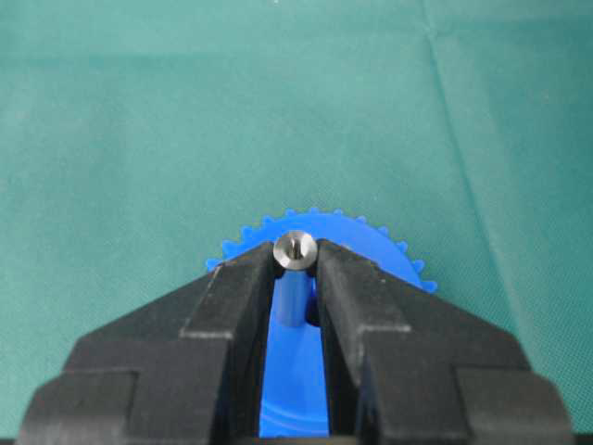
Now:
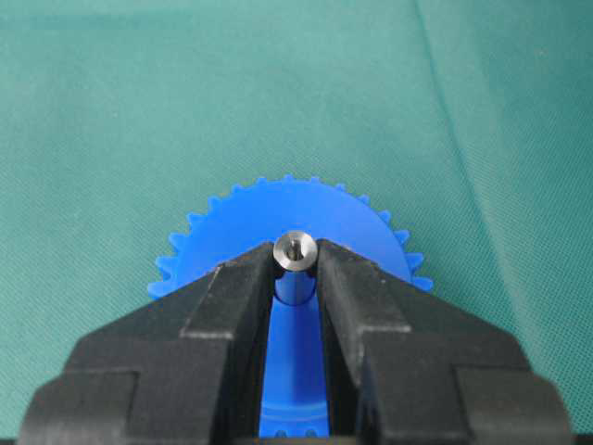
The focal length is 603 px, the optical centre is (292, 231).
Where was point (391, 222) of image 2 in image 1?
[408, 252]
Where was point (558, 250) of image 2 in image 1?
[561, 281]
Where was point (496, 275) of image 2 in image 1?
[503, 303]
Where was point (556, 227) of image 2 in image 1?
[559, 259]
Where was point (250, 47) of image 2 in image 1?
[277, 88]
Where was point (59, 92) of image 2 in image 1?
[102, 127]
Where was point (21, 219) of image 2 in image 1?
[67, 243]
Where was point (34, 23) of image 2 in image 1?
[79, 63]
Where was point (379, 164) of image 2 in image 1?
[396, 198]
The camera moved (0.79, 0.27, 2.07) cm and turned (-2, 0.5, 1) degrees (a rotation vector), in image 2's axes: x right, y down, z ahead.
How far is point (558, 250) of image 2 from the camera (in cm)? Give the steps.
Same point in image 1: (561, 281)
Lens distortion: small
Corrected for the turn = (561, 281) rotated by (2, -0.5, -1) degrees = (555, 255)
Parallax in y = 255 - 250 = 5 px, too small to triangulate
Depth: about 23.3 cm
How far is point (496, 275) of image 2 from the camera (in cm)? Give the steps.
Same point in image 1: (503, 303)
Lens distortion: small
Corrected for the turn = (503, 303) rotated by (2, -0.5, -1) degrees = (497, 278)
Parallax in y = 278 - 275 = 3 px, too small to triangulate
Depth: about 22.8 cm
